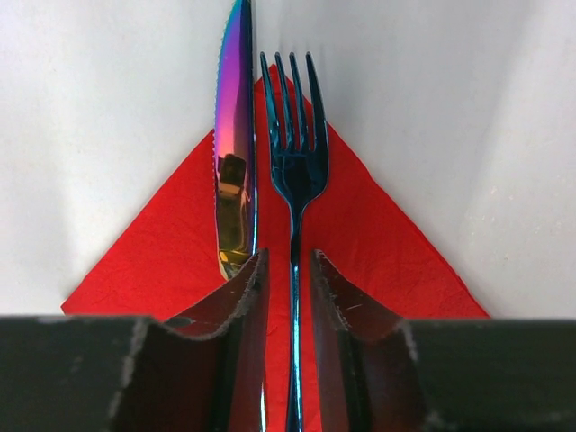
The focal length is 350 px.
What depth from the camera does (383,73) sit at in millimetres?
126

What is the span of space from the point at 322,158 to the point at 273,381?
0.400 ft

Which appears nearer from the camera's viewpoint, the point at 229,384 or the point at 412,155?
the point at 229,384

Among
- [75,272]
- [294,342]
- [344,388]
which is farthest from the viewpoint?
[75,272]

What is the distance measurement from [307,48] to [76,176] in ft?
0.43

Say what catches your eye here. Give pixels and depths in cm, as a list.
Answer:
- knife (234, 171): 14.4 cm

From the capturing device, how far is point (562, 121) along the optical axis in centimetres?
11.6

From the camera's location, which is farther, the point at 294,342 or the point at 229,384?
the point at 294,342

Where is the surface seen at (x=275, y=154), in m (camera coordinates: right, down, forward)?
(-0.006, -0.025, 0.140)

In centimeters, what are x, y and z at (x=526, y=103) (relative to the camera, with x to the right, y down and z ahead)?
(7.9, -3.9, 11.7)

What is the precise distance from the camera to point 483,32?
114 mm

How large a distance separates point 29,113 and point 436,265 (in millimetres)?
204

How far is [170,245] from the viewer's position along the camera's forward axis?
0.571 ft

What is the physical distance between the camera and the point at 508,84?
0.12m

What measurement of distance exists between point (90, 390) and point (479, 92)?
13.5cm

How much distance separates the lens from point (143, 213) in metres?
0.17

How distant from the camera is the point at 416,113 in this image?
0.13 metres

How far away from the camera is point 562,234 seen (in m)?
0.13
